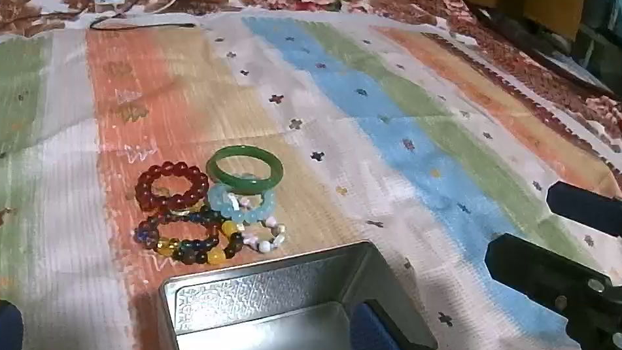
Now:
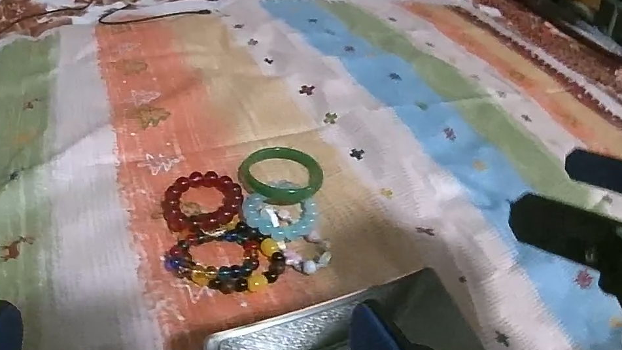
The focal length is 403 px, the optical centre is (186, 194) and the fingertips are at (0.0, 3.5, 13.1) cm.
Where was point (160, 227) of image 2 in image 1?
[132, 206]
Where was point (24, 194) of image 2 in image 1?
[11, 173]
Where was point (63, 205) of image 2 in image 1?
[46, 183]
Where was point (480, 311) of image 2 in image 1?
[424, 294]
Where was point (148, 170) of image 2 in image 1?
[125, 158]
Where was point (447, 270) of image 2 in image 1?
[394, 258]
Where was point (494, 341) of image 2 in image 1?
[437, 320]
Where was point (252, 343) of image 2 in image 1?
[206, 298]
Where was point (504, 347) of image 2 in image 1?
[447, 326]
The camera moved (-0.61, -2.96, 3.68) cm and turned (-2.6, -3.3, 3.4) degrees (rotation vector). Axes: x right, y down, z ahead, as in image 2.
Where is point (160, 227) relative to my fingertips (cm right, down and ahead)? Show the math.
Same point in image 1: (132, 206)
Lens distortion: small
With the camera's turn undone = (132, 206) rotated by (2.6, 3.3, -3.4) degrees = (156, 190)
Disparity in y = 190 - 227 = -37 px
Pixels from centre = 190 - 194 = -4 px
Depth = (focal length * move down - pixels from centre * move ahead) / disparity = (403 * (-2.96) - (-4) * 3.68) / (-37) = (-1192.88 - (-14.72)) / (-37) = -1178.16 / (-37) = 31.8 cm
Right of the camera = (x - centre x) * depth / focal length = (160 - 186) * 31.8 / 403 = -2.1 cm
Down from the camera = (y - centre y) * depth / focal length = (227 - 194) * 31.8 / 403 = 2.6 cm
From the fingertips = (right, down, depth) - fingertips = (-2.1, 2.6, 31.8) - (0.0, 3.5, 13.1) = (-2.1, -0.9, 18.7) cm
If I closed now, would that point be between the fingertips? no
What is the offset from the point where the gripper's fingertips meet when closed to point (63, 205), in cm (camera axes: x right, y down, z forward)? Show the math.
Same point in image 1: (46, 183)
Lens distortion: small
With the camera's turn undone = (46, 183) rotated by (2.6, 3.3, -3.4) degrees = (70, 173)
Disparity in y = 173 - 205 = -32 px
Pixels from centre = 173 - 194 = -21 px
Depth = (focal length * move down - pixels from centre * move ahead) / disparity = (403 * (-2.96) - (-21) * 3.68) / (-32) = (-1192.88 - (-77.28)) / (-32) = -1115.6 / (-32) = 34.9 cm
Right of the camera ~ -11.1 cm
Down from the camera ~ 1.0 cm
From the fingertips = (right, down, depth) - fingertips = (-11.1, 1.0, 34.9) - (0.0, 3.5, 13.1) = (-11.1, -2.5, 21.8) cm
If I closed now, would that point be between the fingertips? no
